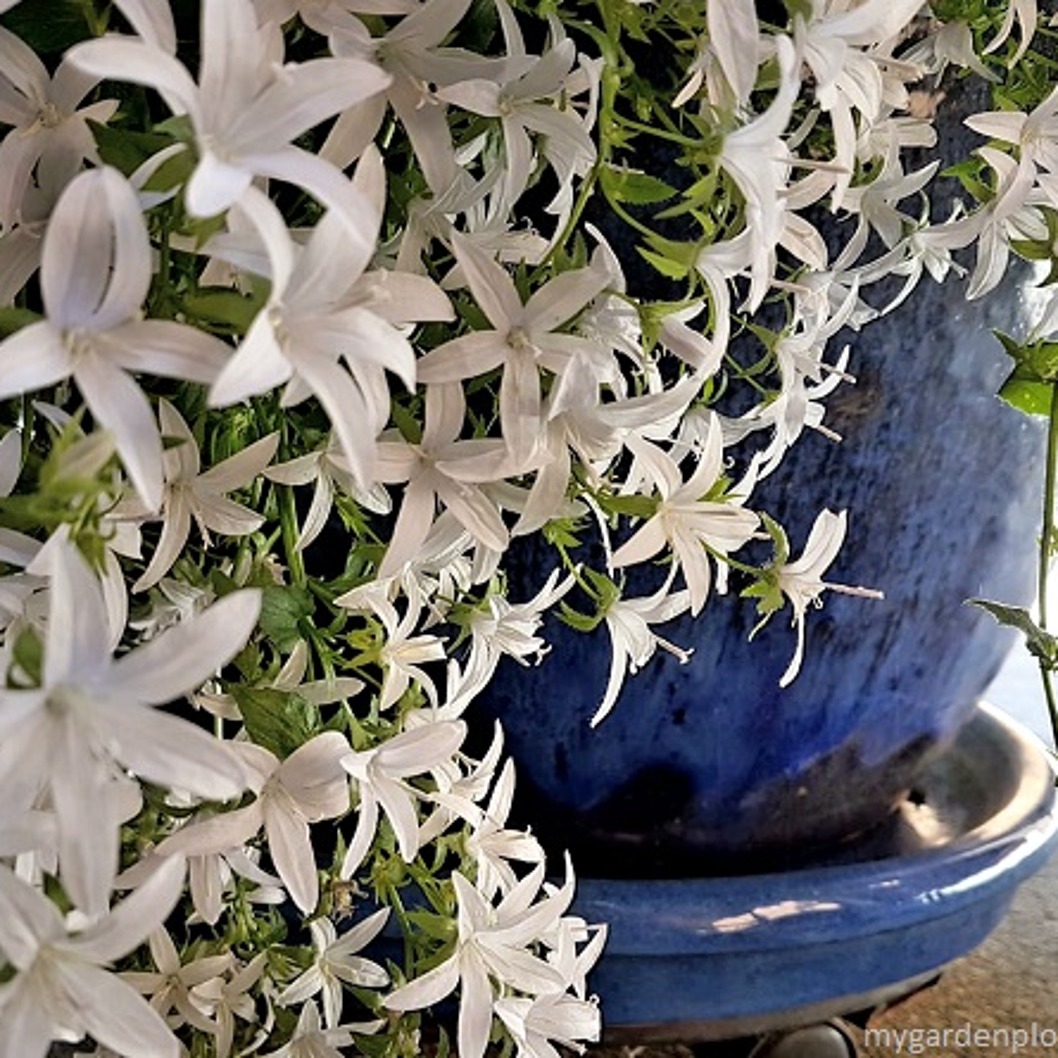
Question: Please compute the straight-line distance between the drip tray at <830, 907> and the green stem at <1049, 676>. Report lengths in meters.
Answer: 0.096

